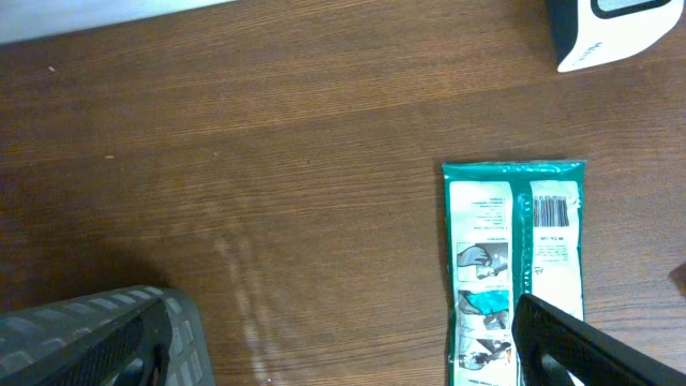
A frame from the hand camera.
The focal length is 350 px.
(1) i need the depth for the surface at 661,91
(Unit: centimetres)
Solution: 35.9 centimetres, roughly.
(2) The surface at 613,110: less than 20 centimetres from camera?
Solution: Nope
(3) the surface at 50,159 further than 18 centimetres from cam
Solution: Yep
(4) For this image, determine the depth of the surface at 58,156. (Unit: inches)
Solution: It's 15.9 inches away.
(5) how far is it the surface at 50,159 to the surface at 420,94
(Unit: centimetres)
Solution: Roughly 43.4 centimetres in a straight line.
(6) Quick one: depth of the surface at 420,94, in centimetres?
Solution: Roughly 37.7 centimetres.
